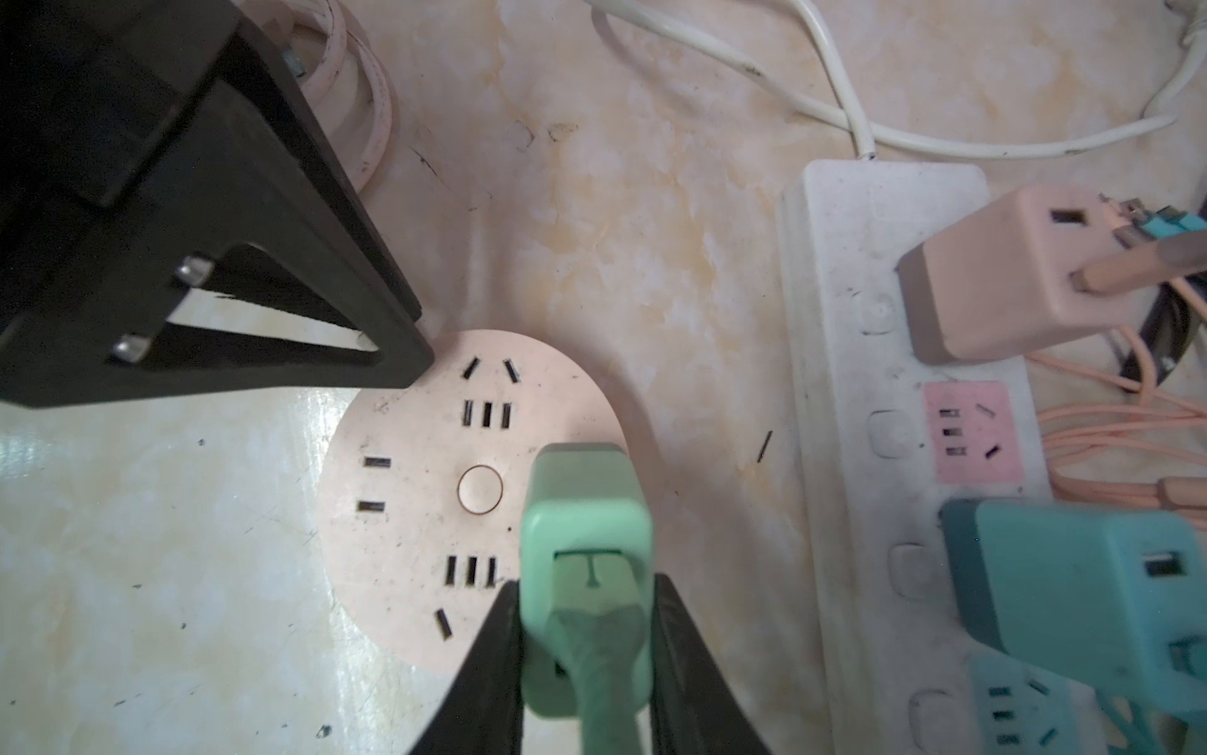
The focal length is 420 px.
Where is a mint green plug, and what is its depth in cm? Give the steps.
Location: (584, 512)
Opposite edges: (520, 580), (652, 580)
Size in the image = 652 − 520 = 132 px
True size ≈ 2.5 cm
Depth = focal length × true size / size in the image = 420 × 2.5 / 132 = 8.0 cm
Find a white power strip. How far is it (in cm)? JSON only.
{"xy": [915, 436], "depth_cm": 15.0}
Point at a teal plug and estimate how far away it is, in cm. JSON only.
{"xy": [1079, 583], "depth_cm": 10.7}
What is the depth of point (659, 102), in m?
0.201
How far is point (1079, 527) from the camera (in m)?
0.108
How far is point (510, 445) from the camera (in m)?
0.140
